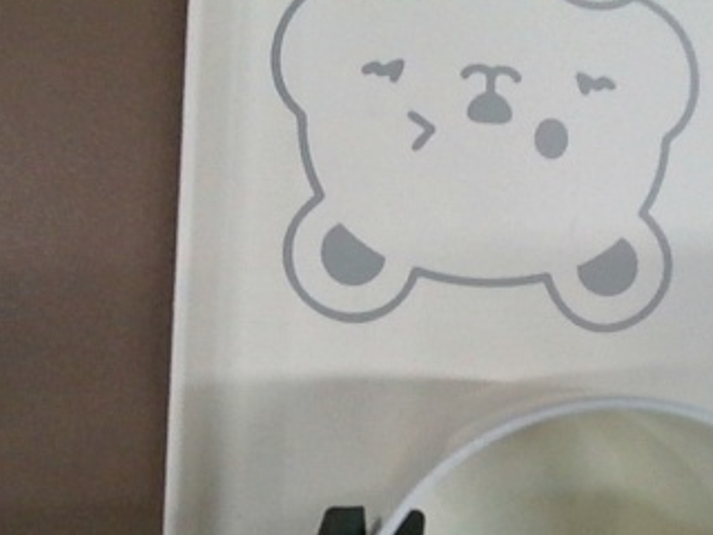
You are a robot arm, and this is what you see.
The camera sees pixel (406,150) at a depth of 206 millimetres.
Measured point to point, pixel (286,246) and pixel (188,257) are 23 millimetres apart.
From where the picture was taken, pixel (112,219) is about 207 millimetres away.
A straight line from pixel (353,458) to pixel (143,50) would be 108 millimetres long.
